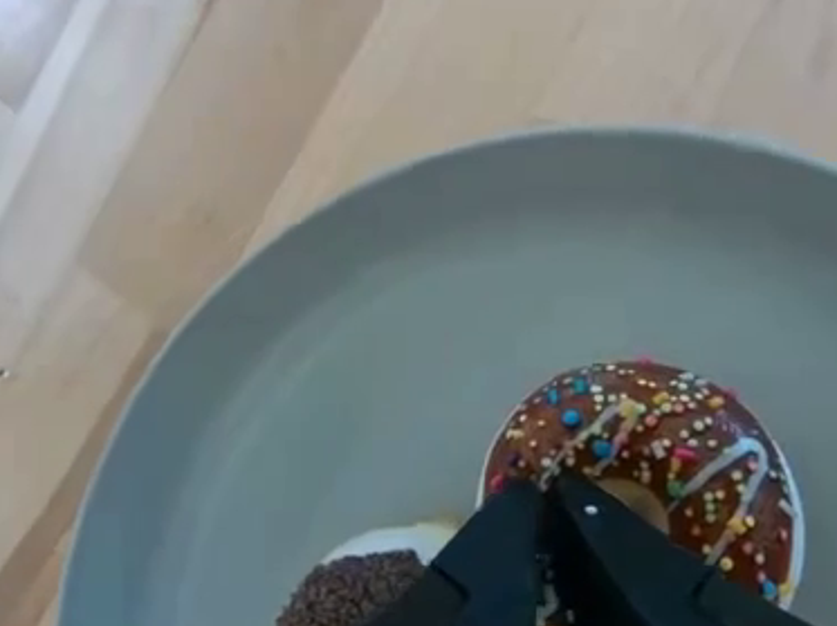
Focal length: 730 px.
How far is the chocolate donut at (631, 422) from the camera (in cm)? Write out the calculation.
Physical span ≈ 4.6 cm
Edges: (512, 411), (800, 511)
Span in the image = √((800 - 512)² + (511 - 411)²) = 305 px
Distance = focal length × physical span / span in the image = 730 × 4.6 / 305 = 11.0 cm
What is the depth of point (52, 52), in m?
0.195
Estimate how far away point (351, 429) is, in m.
0.143
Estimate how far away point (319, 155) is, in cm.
16.2
